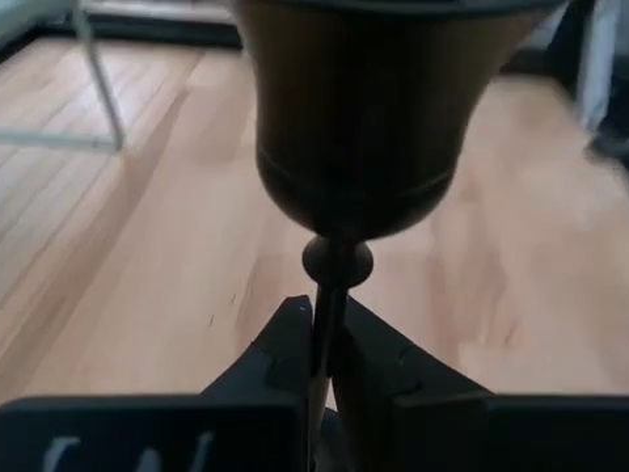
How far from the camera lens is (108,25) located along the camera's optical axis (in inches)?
23.18

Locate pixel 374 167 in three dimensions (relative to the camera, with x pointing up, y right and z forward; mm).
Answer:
(10, 9, 65)

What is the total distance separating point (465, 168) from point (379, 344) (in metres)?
0.380

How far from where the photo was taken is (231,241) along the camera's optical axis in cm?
32.3

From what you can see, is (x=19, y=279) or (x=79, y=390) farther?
(x=19, y=279)

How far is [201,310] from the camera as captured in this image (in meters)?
0.277

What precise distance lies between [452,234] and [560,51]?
0.372 meters

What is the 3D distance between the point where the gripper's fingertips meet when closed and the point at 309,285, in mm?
191

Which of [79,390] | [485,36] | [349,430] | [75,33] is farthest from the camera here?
[75,33]

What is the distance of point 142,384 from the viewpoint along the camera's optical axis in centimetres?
23.6

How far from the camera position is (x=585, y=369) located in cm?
27.3

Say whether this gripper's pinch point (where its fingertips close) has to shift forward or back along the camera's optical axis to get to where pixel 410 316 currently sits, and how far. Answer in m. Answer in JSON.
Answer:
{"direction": "forward", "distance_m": 0.179}

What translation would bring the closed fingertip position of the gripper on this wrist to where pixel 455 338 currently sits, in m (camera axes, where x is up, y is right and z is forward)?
(-0.046, 0.089, 0.170)

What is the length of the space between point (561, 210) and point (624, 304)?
101 millimetres

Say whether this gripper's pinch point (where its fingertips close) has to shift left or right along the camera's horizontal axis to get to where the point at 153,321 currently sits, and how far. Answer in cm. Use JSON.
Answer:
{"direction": "left", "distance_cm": 10.6}

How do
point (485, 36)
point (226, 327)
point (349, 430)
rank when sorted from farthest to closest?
point (226, 327)
point (349, 430)
point (485, 36)

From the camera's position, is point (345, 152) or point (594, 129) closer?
point (345, 152)

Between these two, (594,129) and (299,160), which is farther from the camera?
(594,129)

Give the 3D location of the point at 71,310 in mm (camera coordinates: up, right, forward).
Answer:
(-49, -160, 266)

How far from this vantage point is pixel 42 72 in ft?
1.644

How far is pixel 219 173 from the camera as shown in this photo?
384 mm

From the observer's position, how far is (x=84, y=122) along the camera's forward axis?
428 millimetres

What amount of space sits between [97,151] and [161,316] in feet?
0.700

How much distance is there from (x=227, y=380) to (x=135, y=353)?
0.217m

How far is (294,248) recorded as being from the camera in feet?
1.065

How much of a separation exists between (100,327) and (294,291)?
0.422 feet

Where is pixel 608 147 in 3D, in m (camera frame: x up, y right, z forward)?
(0.091, 0.301, 0.458)
